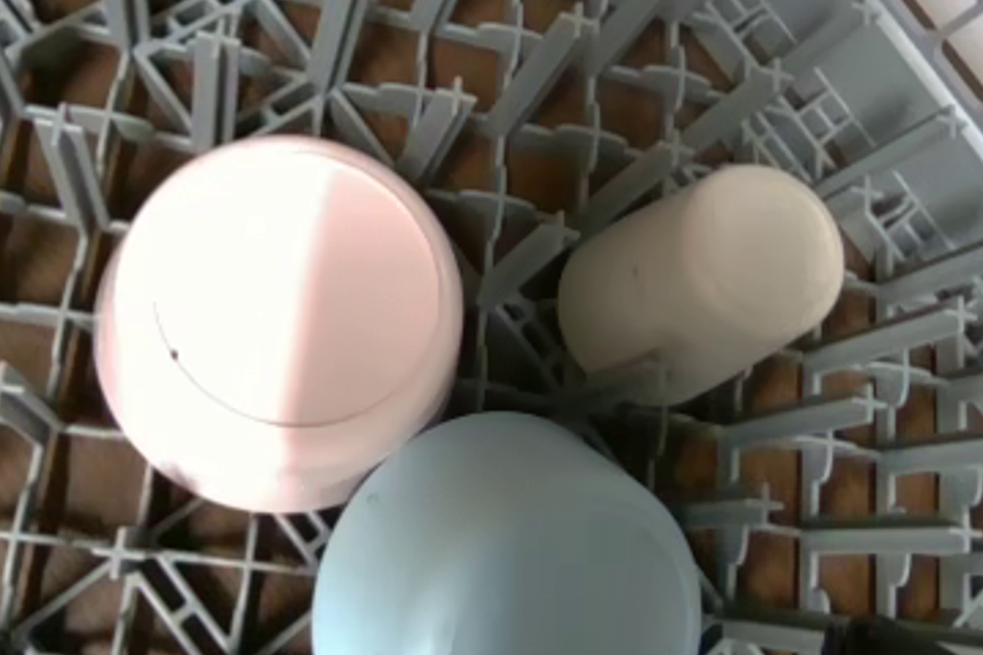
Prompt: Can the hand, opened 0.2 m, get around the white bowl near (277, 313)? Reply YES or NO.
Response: YES.

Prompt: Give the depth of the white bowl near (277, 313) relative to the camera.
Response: 25 cm.

